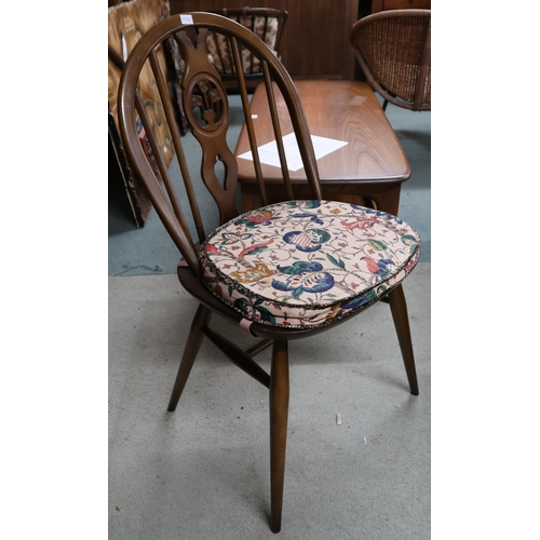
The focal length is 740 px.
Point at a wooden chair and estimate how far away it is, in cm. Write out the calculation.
Pixel: (266, 242)
Edge pixels: (166, 22), (279, 527)
Size in the image = √((279 - 166)² + (527 - 22)²) = 517 px
Actual size ≈ 91.8 cm
Distance from the camera = focal length · actual size / size in the image = 740 · 91.8 / 517 = 131.4 cm
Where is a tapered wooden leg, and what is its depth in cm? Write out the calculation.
Pixel: (279, 428)
Edge pixels: (274, 531), (281, 341)
Size in the image = √((281 - 274)² + (531 - 341)²) = 190 px
Actual size ≈ 33.0 cm
Distance from the camera = focal length · actual size / size in the image = 740 · 33.0 / 190 = 128.5 cm
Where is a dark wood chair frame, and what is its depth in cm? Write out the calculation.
Pixel: (226, 203)
Edge pixels: (174, 17), (278, 527)
Size in the image = √((278 - 174)² + (527 - 17)²) = 520 px
Actual size ≈ 98.2 cm
Distance from the camera = focal length · actual size / size in the image = 740 · 98.2 / 520 = 139.7 cm
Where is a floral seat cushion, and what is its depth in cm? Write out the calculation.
Pixel: (308, 261)
Edge pixels: (204, 272), (418, 251)
Size in the image = √((418 - 204)² + (272 - 251)²) = 215 px
Actual size ≈ 37.5 cm
Distance from the camera = focal length · actual size / size in the image = 740 · 37.5 / 215 = 129.1 cm
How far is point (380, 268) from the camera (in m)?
1.270
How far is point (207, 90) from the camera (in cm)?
141.4
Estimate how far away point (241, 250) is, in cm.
131.4
